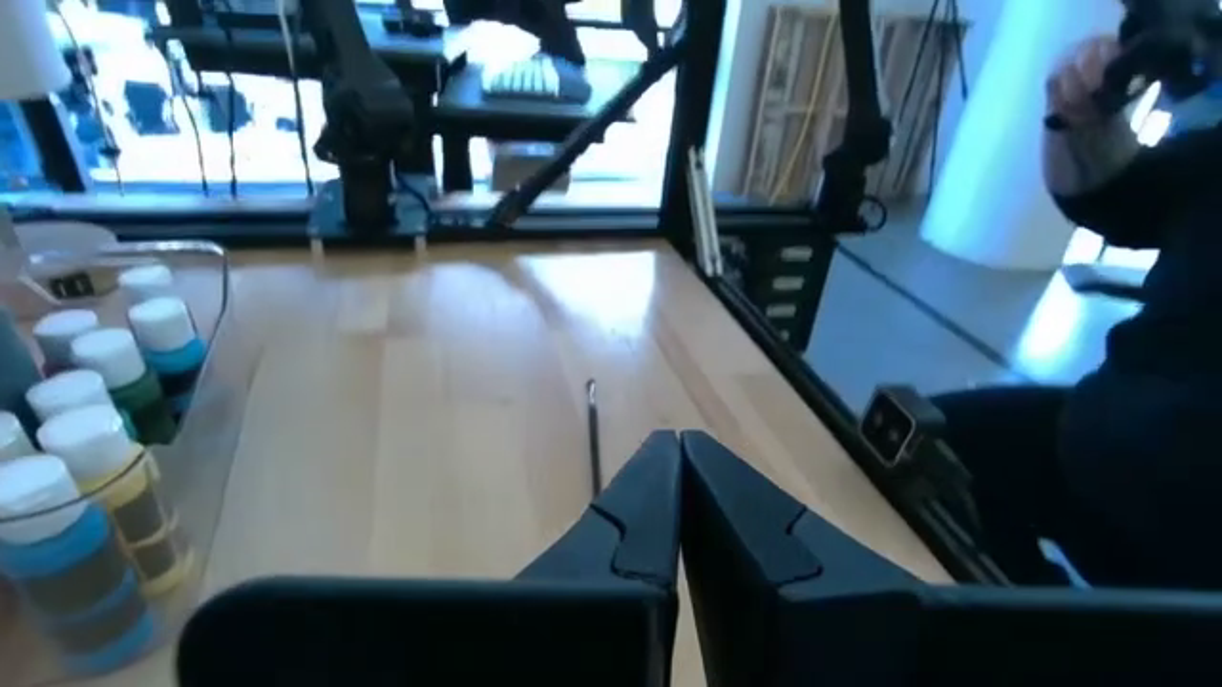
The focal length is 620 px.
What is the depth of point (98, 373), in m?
0.311
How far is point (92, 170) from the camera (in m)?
1.899
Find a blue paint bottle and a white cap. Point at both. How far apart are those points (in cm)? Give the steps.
Blue paint bottle: at (163, 325), depth ≈ 34.2 cm
White cap: at (104, 350), depth ≈ 31.1 cm
Offset across the image ≈ 1.5 cm
Depth offset = 34.2 − 31.1 = 3.1 cm
Straight-line distance = √(offset across the image² + depth offset²) = √(1.5² + 3.1²) = 3.4 cm
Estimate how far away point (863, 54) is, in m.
0.728
